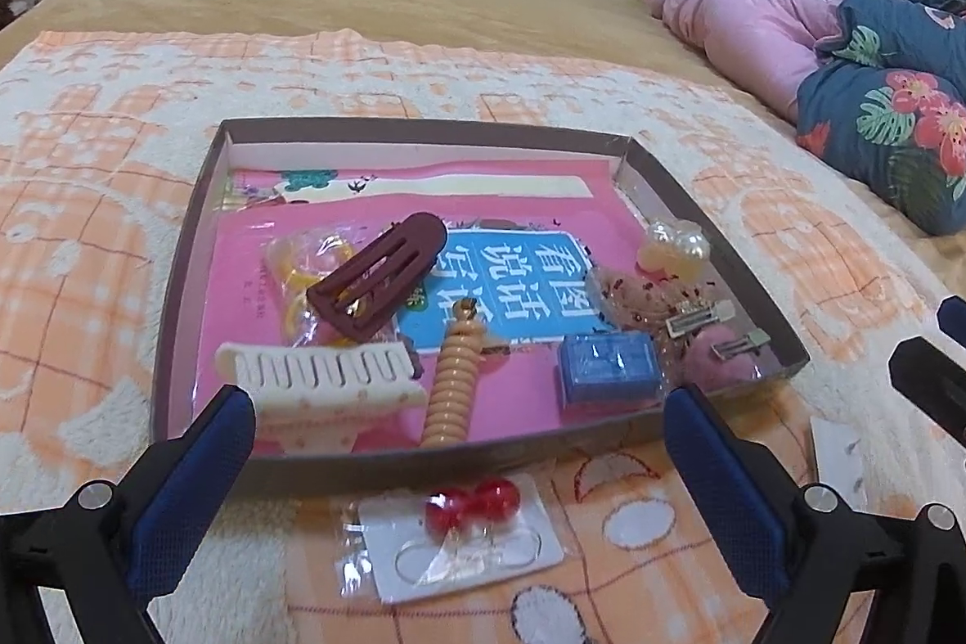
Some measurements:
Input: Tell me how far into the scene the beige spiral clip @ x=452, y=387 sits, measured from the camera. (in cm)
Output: 19.7 cm
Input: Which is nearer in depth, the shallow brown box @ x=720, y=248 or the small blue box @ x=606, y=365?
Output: the small blue box
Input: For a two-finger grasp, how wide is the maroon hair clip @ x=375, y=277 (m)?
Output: 0.032 m
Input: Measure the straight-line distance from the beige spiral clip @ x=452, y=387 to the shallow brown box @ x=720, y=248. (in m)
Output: 0.198 m
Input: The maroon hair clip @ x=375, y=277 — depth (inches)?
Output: 8.9 in
